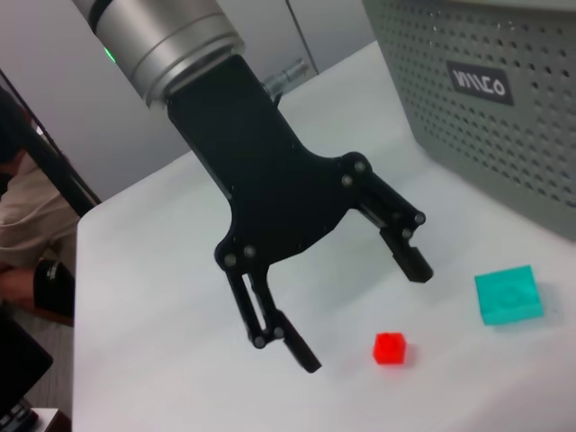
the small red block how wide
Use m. 0.019 m
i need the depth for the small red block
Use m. 0.318 m
